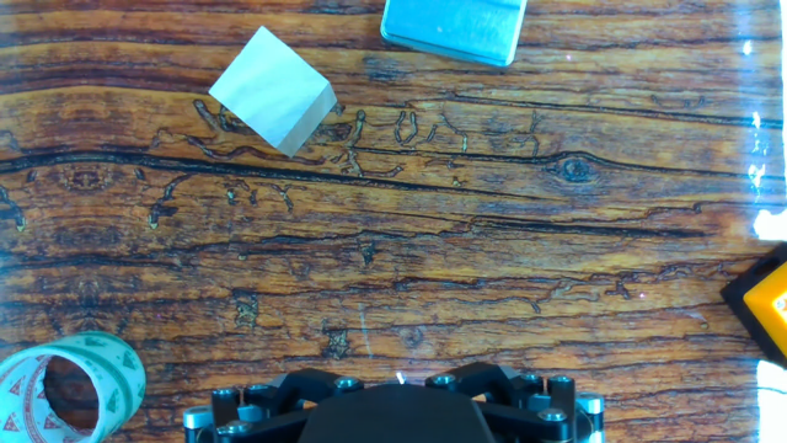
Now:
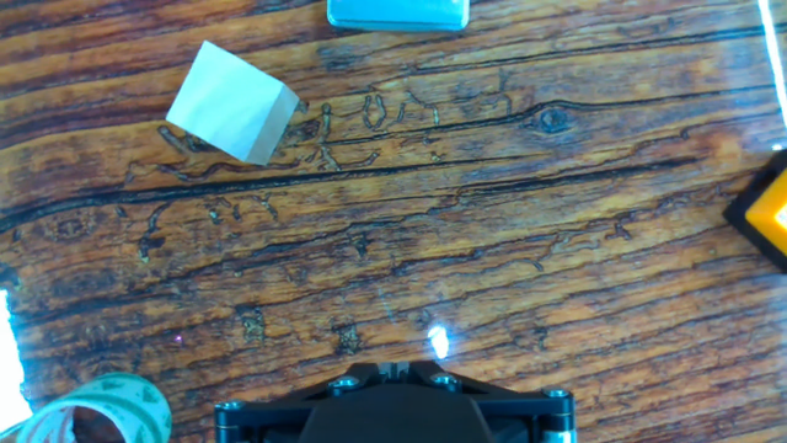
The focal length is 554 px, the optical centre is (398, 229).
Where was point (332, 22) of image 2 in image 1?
[383, 35]
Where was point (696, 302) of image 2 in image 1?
[681, 372]
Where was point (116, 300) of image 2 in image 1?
[115, 260]
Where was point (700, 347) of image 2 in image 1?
[677, 418]
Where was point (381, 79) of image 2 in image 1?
[419, 98]
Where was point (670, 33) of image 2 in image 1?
[700, 111]
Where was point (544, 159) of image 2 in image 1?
[560, 205]
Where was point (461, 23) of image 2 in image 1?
[506, 61]
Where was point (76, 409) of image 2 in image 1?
[52, 360]
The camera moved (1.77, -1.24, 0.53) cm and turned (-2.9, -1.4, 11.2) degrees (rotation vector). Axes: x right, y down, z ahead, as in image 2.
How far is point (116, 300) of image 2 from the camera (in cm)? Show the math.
Same point in image 1: (115, 260)
Lens distortion: small
With the camera's turn undone = (115, 260) rotated by (2.9, 1.4, -11.2) degrees = (141, 284)
Parallax in x = 141 − 116 = 25 px
Pixels from centre = 141 − 398 = -257 px
Depth = (focal length × move right − pixels from centre × move ahead) ÷ parallax = (554 × 1.77 − (-257) × 0.53) ÷ 25 = (980.58 − (-136.21)) ÷ 25 = 1116.79 ÷ 25 = 44.7 cm
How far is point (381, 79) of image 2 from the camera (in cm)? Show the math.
Same point in image 1: (419, 98)
Lens distortion: small
With the camera's turn undone = (419, 98) rotated by (2.9, 1.4, -11.2) degrees = (404, 65)
Parallax in x = 404 − 381 = 23 px
Pixels from centre = 404 − 398 = 6 px
Depth = (focal length × move right − pixels from centre × move ahead) ÷ parallax = (554 × 1.77 − 6 × 0.53) ÷ 23 = (980.58 − 3.18) ÷ 23 = 977.4 ÷ 23 = 42.5 cm
